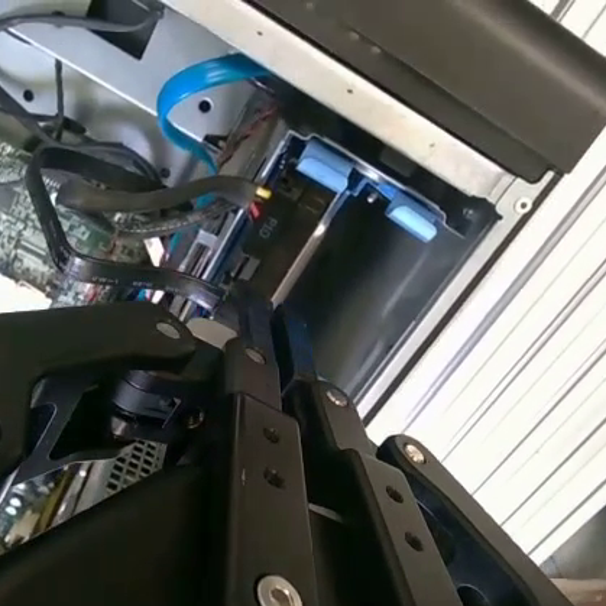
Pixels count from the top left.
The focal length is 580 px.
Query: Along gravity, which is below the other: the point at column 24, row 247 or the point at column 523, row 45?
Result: the point at column 24, row 247
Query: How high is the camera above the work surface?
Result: 33.4 centimeters
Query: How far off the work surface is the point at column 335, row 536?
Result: 26.7 centimeters
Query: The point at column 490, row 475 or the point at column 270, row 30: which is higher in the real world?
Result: the point at column 270, row 30
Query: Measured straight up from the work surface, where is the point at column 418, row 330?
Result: 16.1 centimeters
